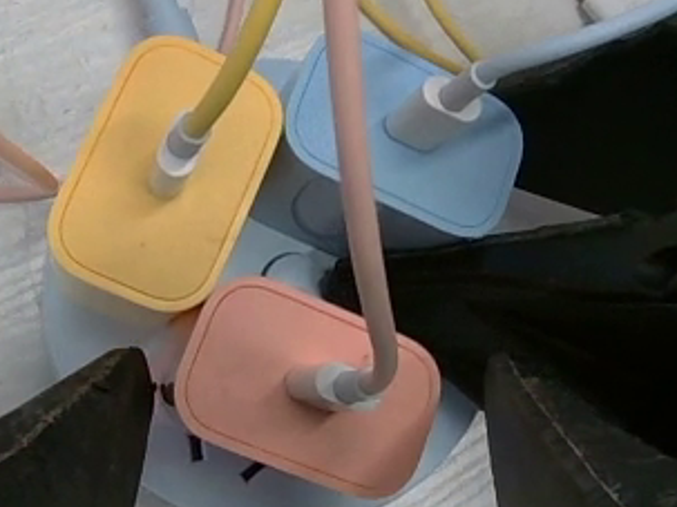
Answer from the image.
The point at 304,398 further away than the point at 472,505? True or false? false
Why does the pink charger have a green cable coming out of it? The cable coming out of the pink charger is actually pink, not green.
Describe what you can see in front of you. Three rounded charger blocks, one yellow, one blue and one pink, sit together on a pale-blue base, each with a cable plugged into its top. The base rests on a whitish, textured surface, and dark gripper fingers reach in from the sides.
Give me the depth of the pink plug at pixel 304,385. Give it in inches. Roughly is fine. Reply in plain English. It's roughly 5 inches from the lens.
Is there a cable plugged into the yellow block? Yes, a yellow cable is plugged into the top of it.
